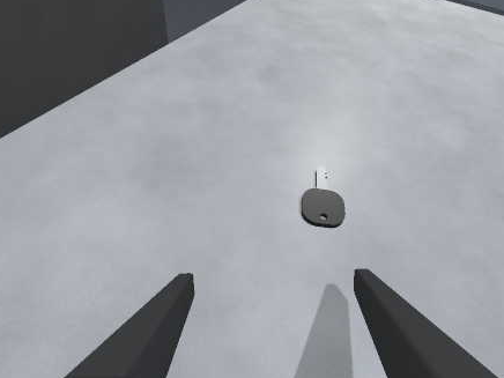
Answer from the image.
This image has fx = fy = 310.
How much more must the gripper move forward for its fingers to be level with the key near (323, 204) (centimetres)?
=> 5
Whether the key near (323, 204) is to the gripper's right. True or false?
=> true
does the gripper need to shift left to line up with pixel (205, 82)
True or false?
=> true
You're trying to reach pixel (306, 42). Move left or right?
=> right
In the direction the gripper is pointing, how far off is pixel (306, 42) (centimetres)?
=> 22
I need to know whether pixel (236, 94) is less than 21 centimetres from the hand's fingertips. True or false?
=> true
